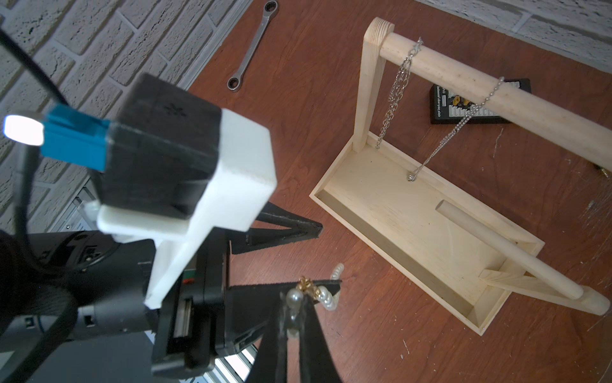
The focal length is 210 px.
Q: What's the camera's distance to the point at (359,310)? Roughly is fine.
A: 36 cm.
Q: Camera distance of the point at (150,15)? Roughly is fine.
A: 45 cm.
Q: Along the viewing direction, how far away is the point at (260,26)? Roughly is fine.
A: 51 cm.
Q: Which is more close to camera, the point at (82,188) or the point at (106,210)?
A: The point at (106,210).
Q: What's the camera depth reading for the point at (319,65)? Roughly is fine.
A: 46 cm.
